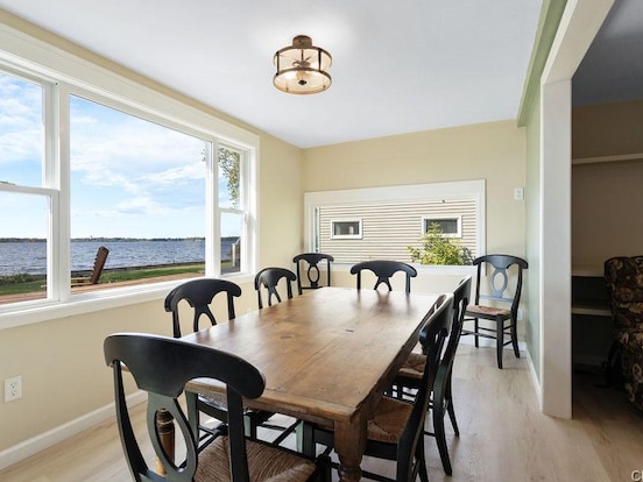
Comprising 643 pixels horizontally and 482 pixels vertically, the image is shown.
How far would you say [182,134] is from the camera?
329cm

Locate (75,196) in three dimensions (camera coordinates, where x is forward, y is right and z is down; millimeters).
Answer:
(2423, -1700, -309)

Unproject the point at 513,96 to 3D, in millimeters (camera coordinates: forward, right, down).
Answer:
(3347, 1710, -1299)

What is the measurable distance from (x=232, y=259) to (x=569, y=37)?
3266 millimetres

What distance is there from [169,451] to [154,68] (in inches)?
100

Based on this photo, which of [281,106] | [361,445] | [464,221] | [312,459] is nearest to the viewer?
[361,445]

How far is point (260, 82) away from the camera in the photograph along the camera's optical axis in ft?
9.61

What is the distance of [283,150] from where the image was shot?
15.4ft

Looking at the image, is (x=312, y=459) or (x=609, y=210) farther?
(x=609, y=210)

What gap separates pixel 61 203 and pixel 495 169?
160 inches

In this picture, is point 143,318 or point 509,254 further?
point 509,254

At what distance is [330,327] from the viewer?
1853mm

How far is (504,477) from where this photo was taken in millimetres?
1893

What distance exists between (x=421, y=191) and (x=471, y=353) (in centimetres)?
189

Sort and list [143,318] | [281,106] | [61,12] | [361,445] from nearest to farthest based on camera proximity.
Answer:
[361,445], [61,12], [143,318], [281,106]

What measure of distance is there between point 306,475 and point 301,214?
4099 millimetres

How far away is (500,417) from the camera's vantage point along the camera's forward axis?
2518mm

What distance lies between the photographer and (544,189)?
2.54 metres

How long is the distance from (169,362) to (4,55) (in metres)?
2.24

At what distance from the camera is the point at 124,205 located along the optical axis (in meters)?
2.81

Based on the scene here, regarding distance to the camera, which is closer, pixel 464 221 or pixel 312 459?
pixel 312 459

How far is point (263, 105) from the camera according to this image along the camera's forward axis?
344 centimetres

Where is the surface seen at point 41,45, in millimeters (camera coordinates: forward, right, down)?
(2089, -1673, -1164)
